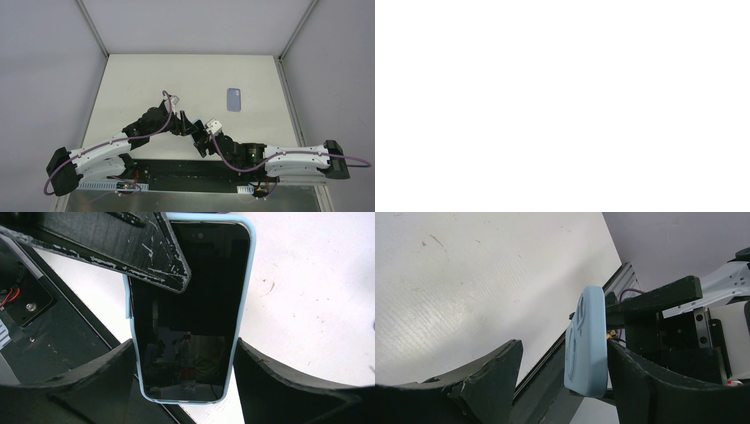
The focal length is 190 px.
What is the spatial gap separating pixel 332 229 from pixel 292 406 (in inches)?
15.75

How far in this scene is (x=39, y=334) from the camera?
30.5cm

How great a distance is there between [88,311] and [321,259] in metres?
0.399

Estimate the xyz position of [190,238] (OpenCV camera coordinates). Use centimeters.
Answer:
(0.2, -4.4, 10.2)

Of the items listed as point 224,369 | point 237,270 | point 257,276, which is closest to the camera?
point 237,270

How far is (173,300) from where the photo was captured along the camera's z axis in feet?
0.391

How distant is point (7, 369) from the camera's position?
0.289 metres

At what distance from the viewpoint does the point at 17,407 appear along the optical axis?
0.150ft

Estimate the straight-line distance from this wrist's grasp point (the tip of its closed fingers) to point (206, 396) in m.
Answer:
0.047

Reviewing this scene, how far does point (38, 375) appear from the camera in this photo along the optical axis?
0.283 metres

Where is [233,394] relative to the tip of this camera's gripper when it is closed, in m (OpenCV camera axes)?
(0.063, 0.084, 0.111)

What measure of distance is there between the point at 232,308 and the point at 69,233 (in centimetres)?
9.3

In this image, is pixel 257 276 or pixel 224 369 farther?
pixel 257 276

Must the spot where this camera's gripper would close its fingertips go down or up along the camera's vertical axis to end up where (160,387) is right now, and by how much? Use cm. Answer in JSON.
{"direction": "down", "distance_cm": 3.6}

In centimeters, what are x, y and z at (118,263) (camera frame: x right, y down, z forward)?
(-3.2, -2.6, 8.8)

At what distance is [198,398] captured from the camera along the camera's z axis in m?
0.154

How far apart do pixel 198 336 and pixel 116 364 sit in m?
0.055

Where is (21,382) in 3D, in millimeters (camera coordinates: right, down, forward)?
(-247, 94, 281)

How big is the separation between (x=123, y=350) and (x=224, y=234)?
3.46 inches

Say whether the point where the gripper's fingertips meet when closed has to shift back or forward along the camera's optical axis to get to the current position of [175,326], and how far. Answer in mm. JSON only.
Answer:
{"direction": "back", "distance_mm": 21}

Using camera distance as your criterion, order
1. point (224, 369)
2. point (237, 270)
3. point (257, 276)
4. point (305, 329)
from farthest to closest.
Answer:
1. point (257, 276)
2. point (305, 329)
3. point (224, 369)
4. point (237, 270)

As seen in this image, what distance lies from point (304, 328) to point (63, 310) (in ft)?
1.266

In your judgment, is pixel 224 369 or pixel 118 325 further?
pixel 118 325

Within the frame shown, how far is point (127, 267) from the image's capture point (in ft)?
0.296

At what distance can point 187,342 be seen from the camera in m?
0.133

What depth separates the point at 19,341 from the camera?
0.993 feet

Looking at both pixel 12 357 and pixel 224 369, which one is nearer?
pixel 224 369
